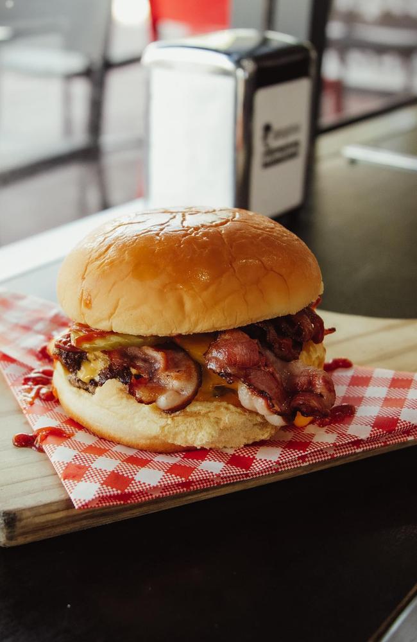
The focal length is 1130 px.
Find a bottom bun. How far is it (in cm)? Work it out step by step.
Location: (157, 423)
Endpoints: (59, 400), (269, 436)
Span in pixels = √((269 − 59)² + (436 − 400)²) = 213 px
Physical span ≈ 8.8 cm
Depth = focal length × physical span / span in pixels = 1130 × 8.8 / 213 = 46.7 cm
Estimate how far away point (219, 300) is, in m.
0.454
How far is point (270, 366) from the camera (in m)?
0.466
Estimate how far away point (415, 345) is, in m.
0.583
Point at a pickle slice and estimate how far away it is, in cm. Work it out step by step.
Location: (114, 341)
Endpoints: (71, 342), (166, 339)
Span in pixels = √((166 − 71)² + (342 − 339)²) = 95 px
Physical span ≈ 3.9 cm
Depth = focal length × physical span / span in pixels = 1130 × 3.9 / 95 = 46.4 cm
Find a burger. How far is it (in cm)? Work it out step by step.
Location: (191, 330)
Endpoints: (54, 338), (328, 330)
Span in pixels = √((328 − 54)² + (338 − 330)²) = 274 px
Physical span ≈ 11.3 cm
Depth = focal length × physical span / span in pixels = 1130 × 11.3 / 274 = 46.6 cm
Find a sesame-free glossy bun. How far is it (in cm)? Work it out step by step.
Location: (187, 273)
Endpoints: (58, 280), (317, 265)
Span in pixels = √((317 − 58)² + (280 − 265)²) = 259 px
Physical span ≈ 10.7 cm
Depth = focal length × physical span / span in pixels = 1130 × 10.7 / 259 = 46.7 cm
